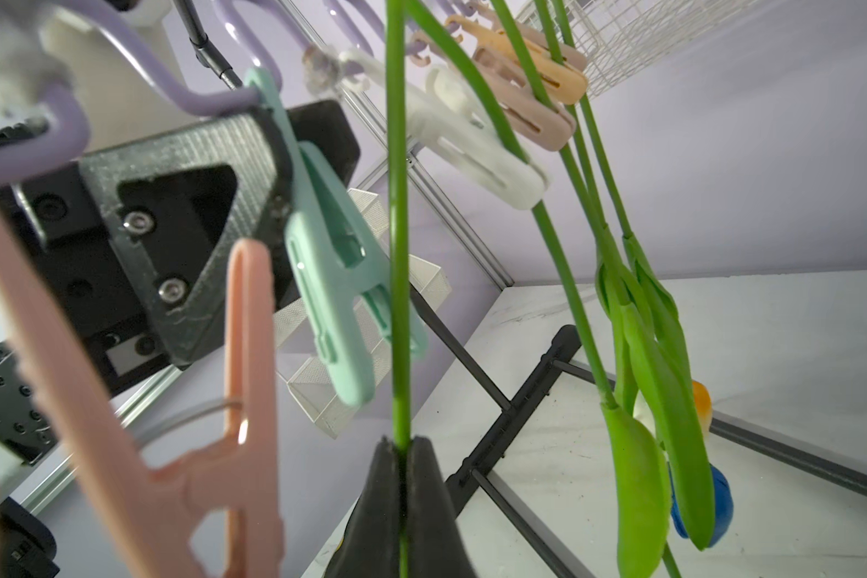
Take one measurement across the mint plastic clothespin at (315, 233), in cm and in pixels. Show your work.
Real size: about 1.9 cm
Edge pixels: (286, 243), (363, 219)
Size in the image = sqrt((363 - 286)^2 + (243 - 219)^2) = 81 px
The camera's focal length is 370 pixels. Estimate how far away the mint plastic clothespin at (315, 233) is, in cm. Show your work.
Distance from the camera = focal length * real size / size in the image = 370 * 1.9 / 81 = 8.7 cm
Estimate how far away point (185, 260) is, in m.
0.112
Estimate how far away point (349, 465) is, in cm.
73.6
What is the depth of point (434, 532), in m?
0.065
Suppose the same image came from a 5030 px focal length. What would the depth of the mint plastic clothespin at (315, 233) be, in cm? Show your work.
Distance from the camera = focal length * real size / size in the image = 5030 * 1.9 / 81 = 118.0 cm
